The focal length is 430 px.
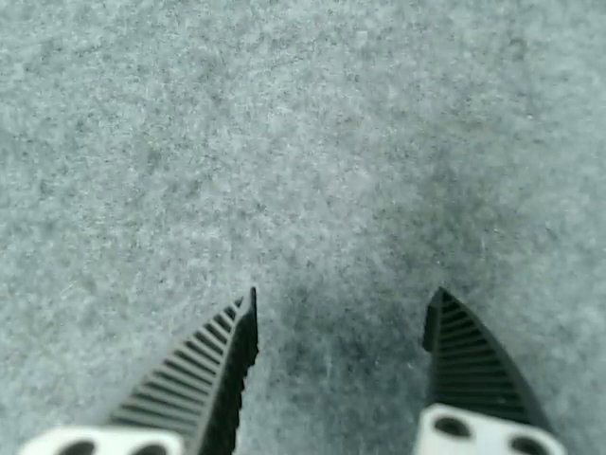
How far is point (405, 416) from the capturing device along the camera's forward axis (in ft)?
0.467

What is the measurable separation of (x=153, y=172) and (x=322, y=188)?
0.222ft

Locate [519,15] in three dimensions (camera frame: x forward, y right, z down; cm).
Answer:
(19.0, 9.7, -9.5)

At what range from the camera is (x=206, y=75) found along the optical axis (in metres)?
0.183

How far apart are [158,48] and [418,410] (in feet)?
0.584

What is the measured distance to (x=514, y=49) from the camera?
0.605ft

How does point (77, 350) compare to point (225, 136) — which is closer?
point (77, 350)

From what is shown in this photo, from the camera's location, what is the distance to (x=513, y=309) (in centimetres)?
15.2

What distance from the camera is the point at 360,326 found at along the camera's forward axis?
15.1 centimetres

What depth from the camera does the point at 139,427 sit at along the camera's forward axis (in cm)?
7.9

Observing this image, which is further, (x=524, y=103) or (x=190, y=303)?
(x=524, y=103)

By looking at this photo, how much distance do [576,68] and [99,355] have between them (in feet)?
0.724

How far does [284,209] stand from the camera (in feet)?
0.540

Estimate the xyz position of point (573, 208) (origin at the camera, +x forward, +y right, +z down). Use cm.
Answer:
(16.3, 10.3, -0.8)

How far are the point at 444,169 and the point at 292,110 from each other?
66 mm

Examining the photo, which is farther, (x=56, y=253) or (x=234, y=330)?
(x=56, y=253)

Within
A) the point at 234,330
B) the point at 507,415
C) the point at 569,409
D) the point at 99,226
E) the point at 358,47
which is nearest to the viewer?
the point at 507,415

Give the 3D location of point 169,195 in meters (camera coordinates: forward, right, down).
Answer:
(0.168, -0.052, -0.013)

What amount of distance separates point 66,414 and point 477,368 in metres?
0.134

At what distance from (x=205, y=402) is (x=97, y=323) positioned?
88mm

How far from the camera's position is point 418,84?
180 mm

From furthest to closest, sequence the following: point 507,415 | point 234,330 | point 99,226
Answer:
point 99,226
point 234,330
point 507,415

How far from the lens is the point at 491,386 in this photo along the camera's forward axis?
3.38 inches
